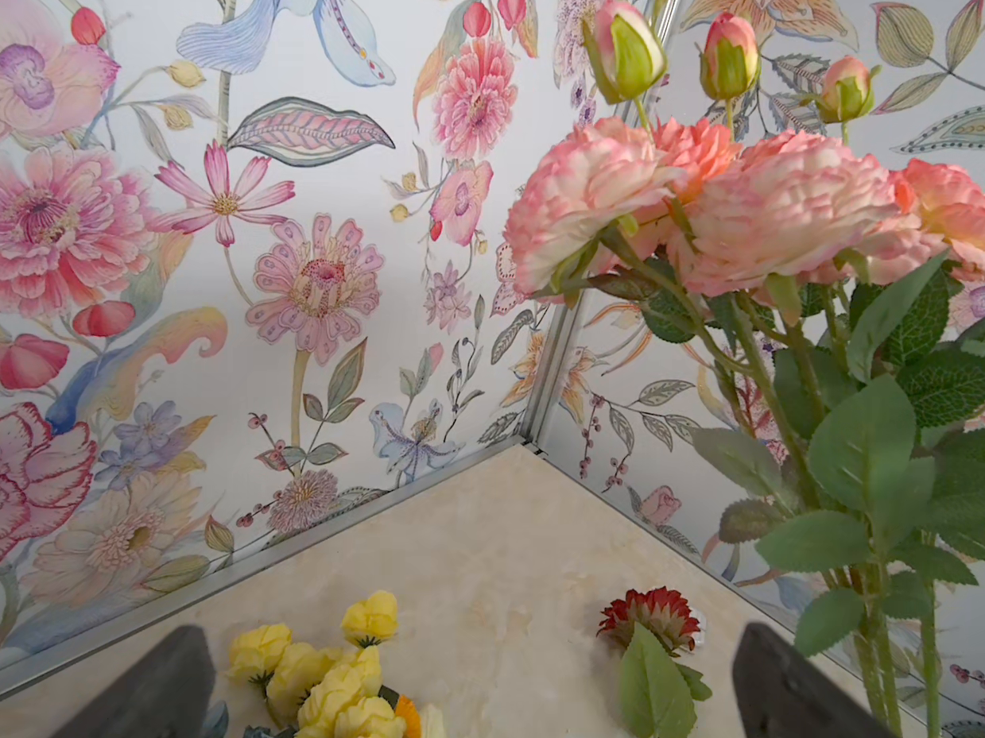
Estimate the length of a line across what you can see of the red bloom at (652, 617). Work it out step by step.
True size ≈ 10.4 cm
Endpoints: (602, 612), (698, 622)
Apparent size = √((698 − 602)² + (622 − 612)²) = 97 px
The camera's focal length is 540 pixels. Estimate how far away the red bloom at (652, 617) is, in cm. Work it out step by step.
Distance from the camera = focal length × true size / apparent size = 540 × 10.4 / 97 = 57.9 cm
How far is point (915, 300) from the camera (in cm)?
21.8
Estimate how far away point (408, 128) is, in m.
0.528
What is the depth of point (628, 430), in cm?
88.8
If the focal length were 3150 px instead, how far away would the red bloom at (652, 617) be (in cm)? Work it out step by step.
Distance from the camera = focal length × true size / apparent size = 3150 × 10.4 / 97 = 337.7 cm
